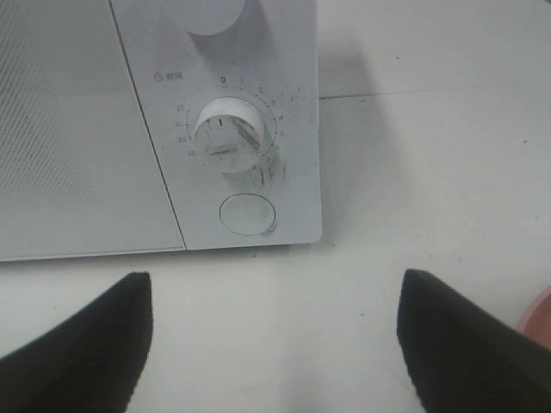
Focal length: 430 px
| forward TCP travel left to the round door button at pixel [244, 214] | 15 cm |
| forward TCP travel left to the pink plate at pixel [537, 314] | 8 cm |
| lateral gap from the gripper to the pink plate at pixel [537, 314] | right by 13 cm |
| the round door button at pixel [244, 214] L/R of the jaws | left |
